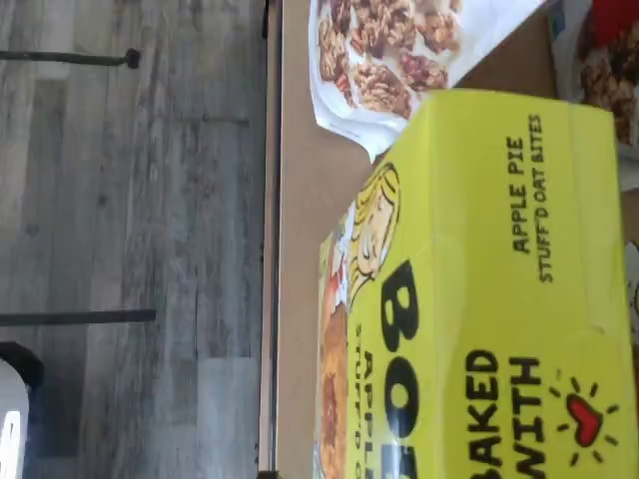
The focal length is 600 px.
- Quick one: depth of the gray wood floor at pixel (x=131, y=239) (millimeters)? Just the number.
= 1010
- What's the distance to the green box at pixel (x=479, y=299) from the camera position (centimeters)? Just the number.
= 13.3
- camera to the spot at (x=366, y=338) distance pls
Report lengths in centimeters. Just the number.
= 17.6
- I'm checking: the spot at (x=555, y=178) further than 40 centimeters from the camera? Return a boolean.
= false
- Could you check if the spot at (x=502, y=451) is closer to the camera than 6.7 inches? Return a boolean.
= true
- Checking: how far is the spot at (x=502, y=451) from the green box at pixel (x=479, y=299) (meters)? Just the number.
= 0.032
